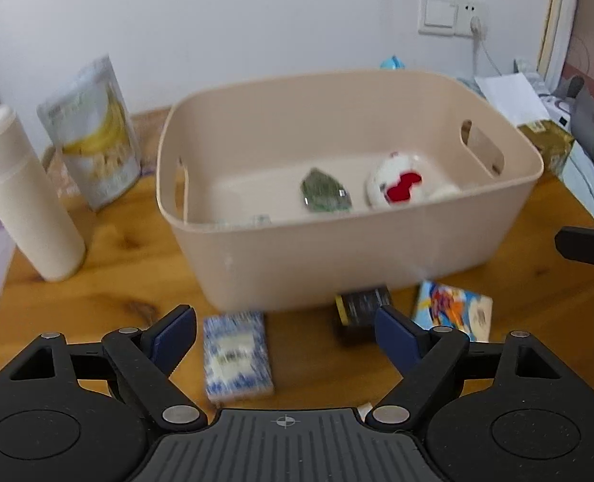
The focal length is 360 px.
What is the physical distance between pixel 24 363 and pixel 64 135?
1.099 feet

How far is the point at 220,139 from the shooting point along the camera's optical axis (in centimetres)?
35.7

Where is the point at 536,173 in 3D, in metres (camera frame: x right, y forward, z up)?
(0.180, 0.219, 0.048)

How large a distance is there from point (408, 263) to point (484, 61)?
657 millimetres

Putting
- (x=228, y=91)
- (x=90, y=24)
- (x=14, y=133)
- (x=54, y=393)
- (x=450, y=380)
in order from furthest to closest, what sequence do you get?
(x=90, y=24) > (x=228, y=91) > (x=14, y=133) > (x=450, y=380) > (x=54, y=393)

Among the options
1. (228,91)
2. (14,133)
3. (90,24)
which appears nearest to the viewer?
(14,133)

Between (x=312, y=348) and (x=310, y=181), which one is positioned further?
(x=310, y=181)

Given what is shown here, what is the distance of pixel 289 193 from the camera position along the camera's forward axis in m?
0.383

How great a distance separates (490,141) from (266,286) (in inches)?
10.87

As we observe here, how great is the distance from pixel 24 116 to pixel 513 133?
720 mm

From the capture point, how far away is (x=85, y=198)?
1.201 ft

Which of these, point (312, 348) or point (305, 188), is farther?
point (305, 188)

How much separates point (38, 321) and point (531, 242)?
51.9cm

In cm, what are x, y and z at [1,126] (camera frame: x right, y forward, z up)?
(-23.4, 19.9, 8.8)

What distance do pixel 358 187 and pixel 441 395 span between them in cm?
32.8

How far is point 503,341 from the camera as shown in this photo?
0.259 m

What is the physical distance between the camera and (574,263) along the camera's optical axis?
30.7 cm

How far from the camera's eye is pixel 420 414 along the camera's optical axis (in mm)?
63

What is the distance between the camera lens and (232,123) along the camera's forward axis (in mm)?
350

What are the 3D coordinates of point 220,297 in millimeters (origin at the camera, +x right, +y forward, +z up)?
(-55, 255, -42)

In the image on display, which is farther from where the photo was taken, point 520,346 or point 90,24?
point 90,24

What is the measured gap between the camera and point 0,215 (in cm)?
23.7

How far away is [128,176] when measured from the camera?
401mm
